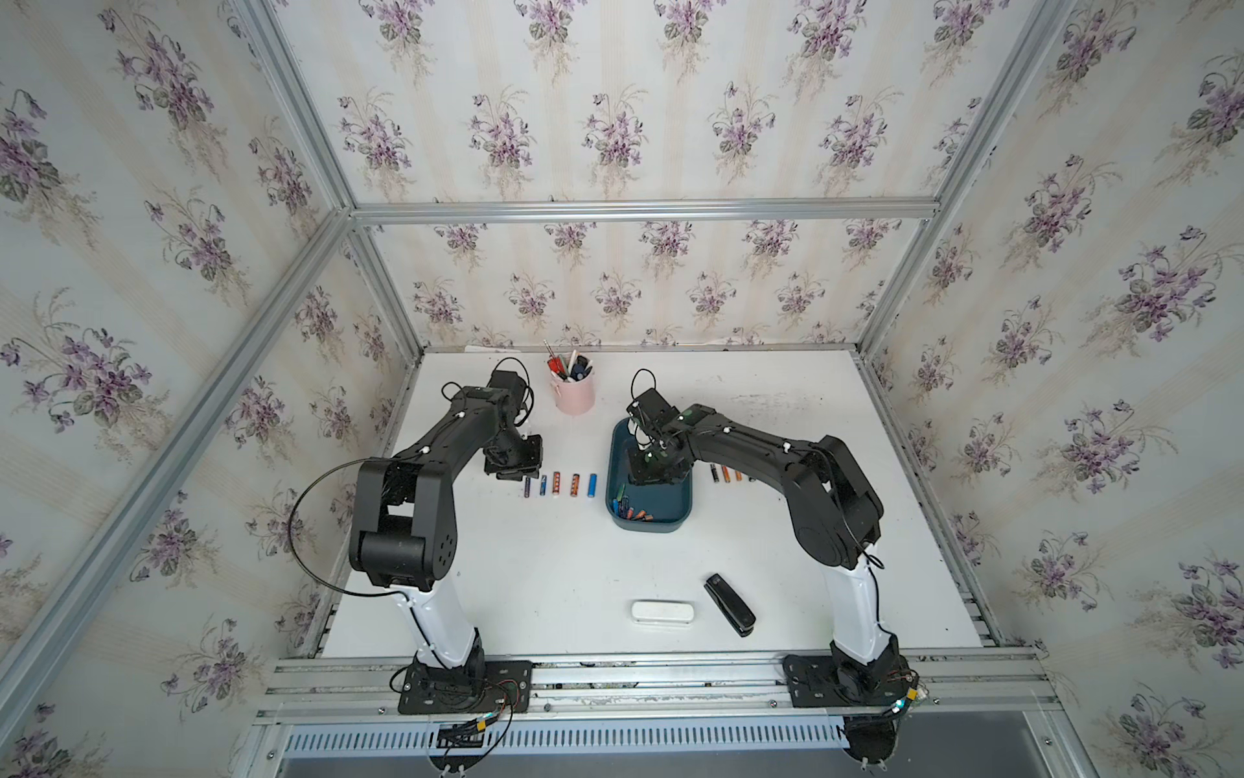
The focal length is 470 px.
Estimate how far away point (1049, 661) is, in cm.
76.5
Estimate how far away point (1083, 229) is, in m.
0.720
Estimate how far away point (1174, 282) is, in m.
0.609
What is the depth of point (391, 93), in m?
0.818
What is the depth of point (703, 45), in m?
0.784
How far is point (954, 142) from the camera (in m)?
0.891
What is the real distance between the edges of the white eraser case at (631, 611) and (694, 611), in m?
0.107
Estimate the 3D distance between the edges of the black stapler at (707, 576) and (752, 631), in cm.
10.8
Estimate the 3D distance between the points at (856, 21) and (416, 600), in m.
1.055
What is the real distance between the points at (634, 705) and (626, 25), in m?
1.079
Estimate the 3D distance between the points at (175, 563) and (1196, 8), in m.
1.450
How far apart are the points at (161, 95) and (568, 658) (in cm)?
96.2
